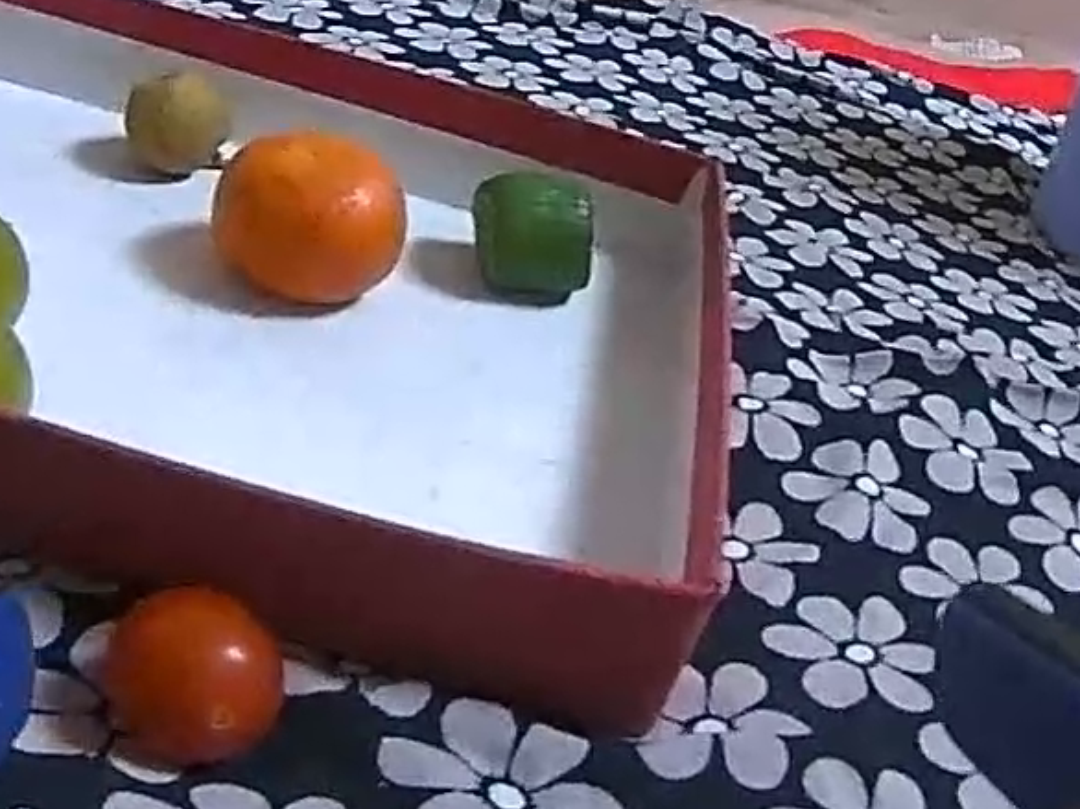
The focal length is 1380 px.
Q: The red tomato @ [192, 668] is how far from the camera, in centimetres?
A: ~18.7 cm
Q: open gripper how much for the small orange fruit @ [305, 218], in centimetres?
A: ~4.5 cm
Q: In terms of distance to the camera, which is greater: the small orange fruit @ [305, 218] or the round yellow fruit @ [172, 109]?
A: The round yellow fruit
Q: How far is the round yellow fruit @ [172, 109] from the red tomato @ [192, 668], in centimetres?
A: ~19.3 cm
